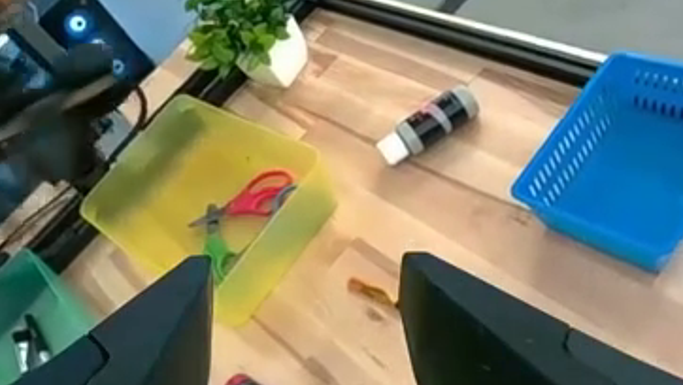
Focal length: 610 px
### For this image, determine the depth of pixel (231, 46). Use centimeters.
66.1 centimeters.

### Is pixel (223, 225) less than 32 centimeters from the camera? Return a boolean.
False

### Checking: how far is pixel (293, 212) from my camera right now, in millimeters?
569 millimeters.

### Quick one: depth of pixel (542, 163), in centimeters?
49.8 centimeters.

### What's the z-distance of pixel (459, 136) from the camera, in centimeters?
60.8 centimeters.

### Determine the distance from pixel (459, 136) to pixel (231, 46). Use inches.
10.3 inches.

